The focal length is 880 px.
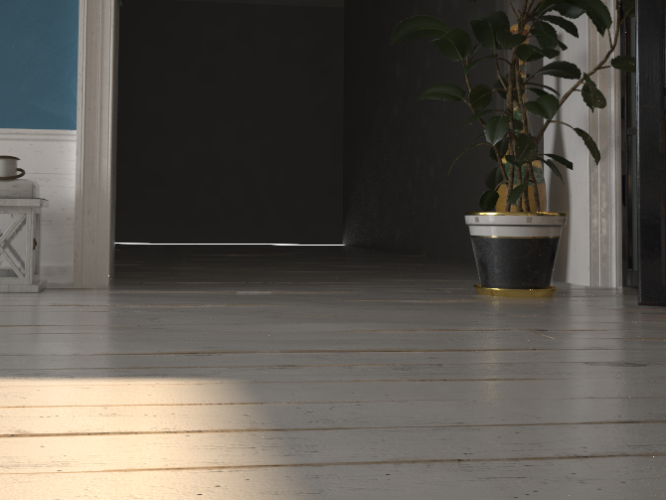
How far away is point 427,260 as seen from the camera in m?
5.89

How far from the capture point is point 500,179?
136 inches

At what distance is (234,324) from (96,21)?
168cm

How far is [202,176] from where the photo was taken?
9354 mm

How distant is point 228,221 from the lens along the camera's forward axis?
30.9ft

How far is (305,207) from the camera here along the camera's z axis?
31.4 feet

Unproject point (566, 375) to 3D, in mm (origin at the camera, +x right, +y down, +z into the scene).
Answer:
(394, 210, 1548)

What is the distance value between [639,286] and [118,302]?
1583 mm

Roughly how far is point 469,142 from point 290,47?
13.9 feet

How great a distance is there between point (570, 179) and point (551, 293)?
878 mm

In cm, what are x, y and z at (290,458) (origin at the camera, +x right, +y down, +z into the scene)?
(-5, 22, 97)

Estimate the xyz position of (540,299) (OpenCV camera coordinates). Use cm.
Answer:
(70, 16, 305)

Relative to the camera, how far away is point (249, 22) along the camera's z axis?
9395 millimetres

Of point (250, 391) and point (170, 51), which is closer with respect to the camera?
point (250, 391)

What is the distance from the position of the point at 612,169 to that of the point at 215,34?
6.43 m

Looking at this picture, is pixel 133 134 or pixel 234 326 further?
pixel 133 134

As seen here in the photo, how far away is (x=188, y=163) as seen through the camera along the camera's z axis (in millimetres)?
9319

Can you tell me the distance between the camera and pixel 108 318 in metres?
2.26

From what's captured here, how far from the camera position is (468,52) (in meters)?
3.18

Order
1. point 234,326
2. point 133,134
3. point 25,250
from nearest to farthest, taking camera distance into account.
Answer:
point 234,326
point 25,250
point 133,134

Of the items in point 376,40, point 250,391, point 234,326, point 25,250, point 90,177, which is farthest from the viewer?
point 376,40

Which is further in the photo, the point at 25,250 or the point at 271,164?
the point at 271,164

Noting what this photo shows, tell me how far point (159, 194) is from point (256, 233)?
3.70 ft
